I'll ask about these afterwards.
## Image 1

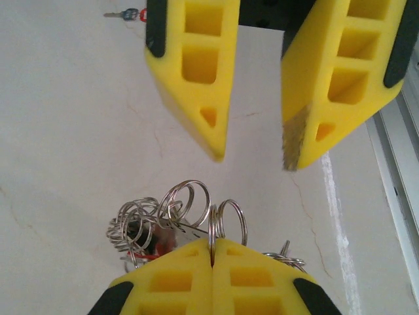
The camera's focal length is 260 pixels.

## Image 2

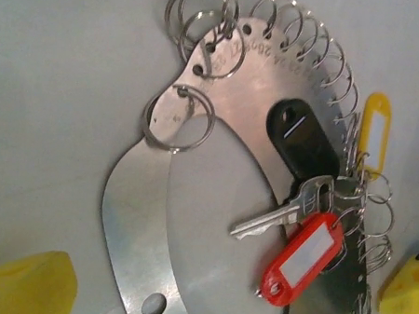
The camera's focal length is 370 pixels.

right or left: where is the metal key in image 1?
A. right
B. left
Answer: B
